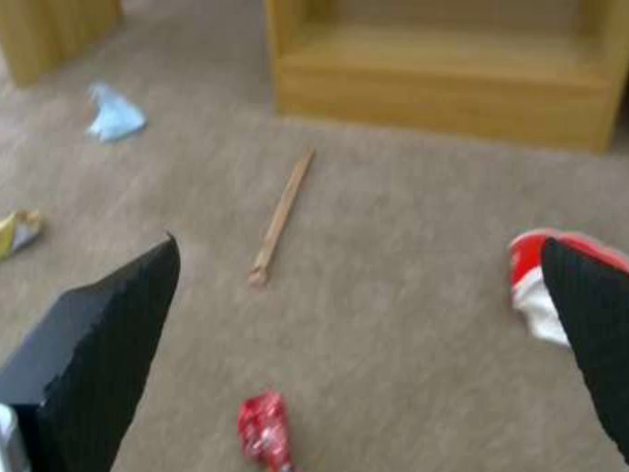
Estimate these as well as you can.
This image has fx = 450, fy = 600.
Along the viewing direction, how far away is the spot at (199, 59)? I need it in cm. 110.8 cm
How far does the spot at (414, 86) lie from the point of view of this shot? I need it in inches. 30.2 in
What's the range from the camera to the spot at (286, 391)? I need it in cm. 49.7 cm
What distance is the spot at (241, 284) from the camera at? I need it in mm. 610 mm
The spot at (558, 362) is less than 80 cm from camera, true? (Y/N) Y
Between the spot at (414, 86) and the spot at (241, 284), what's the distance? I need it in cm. 39.6 cm
